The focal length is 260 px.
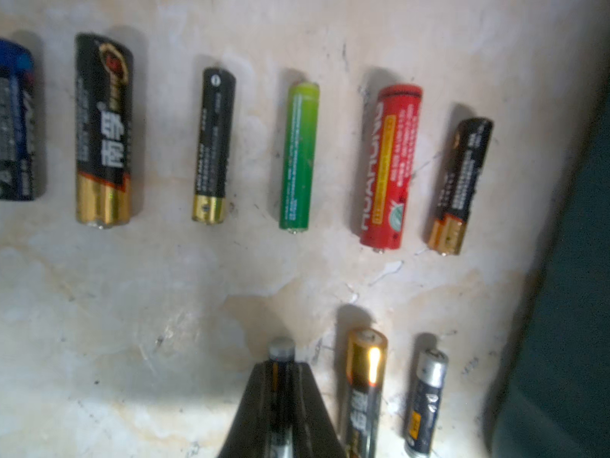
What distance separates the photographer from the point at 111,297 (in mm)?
87

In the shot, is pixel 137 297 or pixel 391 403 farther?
pixel 391 403

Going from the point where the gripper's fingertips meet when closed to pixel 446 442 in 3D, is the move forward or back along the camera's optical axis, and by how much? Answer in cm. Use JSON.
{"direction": "forward", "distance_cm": 2.2}

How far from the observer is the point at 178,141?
0.271ft

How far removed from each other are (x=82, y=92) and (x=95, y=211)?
0.030 metres

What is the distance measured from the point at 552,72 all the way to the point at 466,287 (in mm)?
78

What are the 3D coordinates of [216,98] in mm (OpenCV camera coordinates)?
(-26, -36, 74)

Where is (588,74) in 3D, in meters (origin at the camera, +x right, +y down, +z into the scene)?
(0.102, -0.052, 0.100)

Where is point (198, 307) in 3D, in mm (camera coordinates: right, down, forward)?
(-40, 27, 92)

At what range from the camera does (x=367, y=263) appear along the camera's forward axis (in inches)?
3.88

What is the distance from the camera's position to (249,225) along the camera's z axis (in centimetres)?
9.0

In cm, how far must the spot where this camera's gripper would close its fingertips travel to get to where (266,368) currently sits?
1.0

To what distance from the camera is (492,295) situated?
0.356 feet

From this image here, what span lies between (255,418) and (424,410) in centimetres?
7.1

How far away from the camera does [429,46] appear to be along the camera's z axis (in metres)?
0.090

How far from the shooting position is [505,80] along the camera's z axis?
0.096 meters

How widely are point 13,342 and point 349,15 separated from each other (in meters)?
0.157

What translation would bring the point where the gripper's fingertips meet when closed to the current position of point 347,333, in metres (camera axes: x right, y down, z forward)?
(0.023, -0.012, 0.007)

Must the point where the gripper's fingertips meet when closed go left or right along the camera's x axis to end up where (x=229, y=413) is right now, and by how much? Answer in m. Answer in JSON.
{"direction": "left", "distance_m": 0.024}

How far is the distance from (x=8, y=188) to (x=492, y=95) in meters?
0.160

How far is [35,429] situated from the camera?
0.089 m

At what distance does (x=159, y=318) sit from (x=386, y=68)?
4.50 inches

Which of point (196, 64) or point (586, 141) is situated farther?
point (586, 141)

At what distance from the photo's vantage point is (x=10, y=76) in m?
0.066
